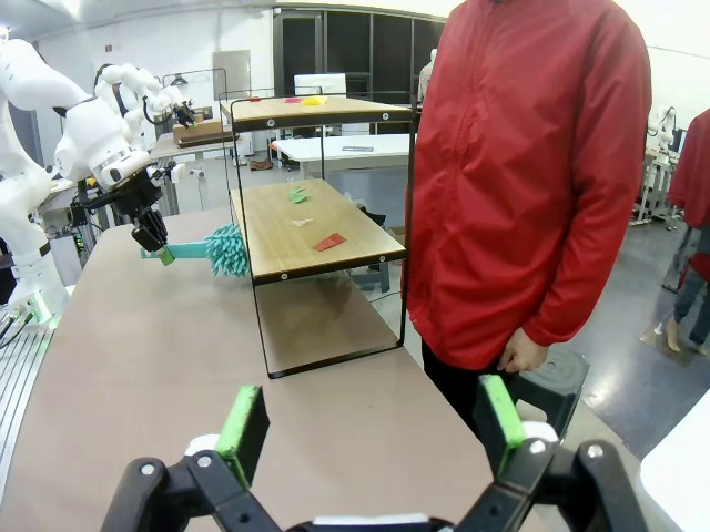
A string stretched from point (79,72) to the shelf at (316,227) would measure 646.6 centimeters.
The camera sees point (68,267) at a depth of 221.5 centimeters.
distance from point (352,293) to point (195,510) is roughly 65.1 centimeters
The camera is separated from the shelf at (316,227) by 59.5 centimeters.
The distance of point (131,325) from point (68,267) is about 220.8 centimeters.
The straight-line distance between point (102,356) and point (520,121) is 71.7 centimeters.
